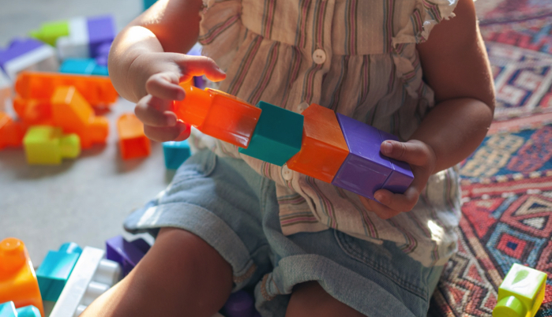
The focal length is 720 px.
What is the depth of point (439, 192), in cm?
58.3
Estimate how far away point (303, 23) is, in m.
0.546
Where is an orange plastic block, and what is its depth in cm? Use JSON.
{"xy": [56, 80], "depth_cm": 79.7}
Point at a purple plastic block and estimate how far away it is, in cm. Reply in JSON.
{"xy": [362, 159], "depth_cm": 47.8}
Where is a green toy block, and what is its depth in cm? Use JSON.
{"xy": [276, 135], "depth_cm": 46.1}
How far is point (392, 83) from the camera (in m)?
0.565
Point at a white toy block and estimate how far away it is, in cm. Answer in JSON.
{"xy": [75, 40], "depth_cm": 90.2}
